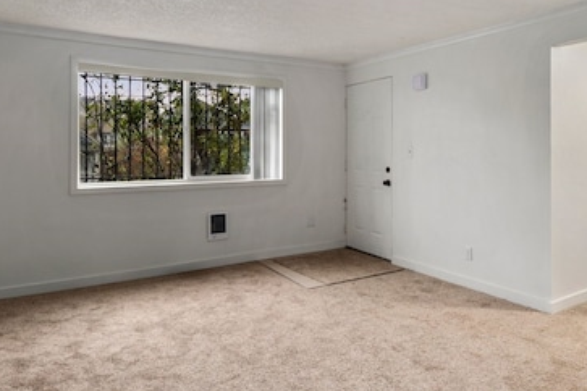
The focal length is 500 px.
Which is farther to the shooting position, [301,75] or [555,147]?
[301,75]

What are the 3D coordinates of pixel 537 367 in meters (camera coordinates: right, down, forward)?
(1.40, 0.98, 2.80)

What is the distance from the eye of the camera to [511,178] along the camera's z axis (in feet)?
12.9

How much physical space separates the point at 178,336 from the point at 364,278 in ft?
6.31

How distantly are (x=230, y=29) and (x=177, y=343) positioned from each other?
2540 millimetres

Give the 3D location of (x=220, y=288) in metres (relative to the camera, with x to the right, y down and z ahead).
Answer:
(-0.62, 0.81, 4.59)

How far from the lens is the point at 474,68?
4181 millimetres

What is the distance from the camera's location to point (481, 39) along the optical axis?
4099 mm

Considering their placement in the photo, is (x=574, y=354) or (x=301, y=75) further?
(x=301, y=75)

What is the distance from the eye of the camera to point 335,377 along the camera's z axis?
9.20ft

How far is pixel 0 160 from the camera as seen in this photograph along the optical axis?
4.39m

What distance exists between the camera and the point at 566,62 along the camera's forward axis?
3654 millimetres

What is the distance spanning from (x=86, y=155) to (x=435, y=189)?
10.8 feet

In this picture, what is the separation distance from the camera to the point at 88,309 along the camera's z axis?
13.6 feet

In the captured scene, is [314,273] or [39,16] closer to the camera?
[39,16]

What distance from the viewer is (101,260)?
484 cm

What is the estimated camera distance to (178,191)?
5146 millimetres

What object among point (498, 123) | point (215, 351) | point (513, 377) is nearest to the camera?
point (513, 377)

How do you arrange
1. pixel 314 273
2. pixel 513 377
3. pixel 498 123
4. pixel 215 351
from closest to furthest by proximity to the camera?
pixel 513 377
pixel 215 351
pixel 498 123
pixel 314 273

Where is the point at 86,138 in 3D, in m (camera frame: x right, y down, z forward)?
(-1.91, -0.55, 4.88)

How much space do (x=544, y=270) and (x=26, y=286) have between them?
4234 mm

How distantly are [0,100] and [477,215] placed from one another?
13.5ft

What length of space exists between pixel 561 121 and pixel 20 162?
14.5ft
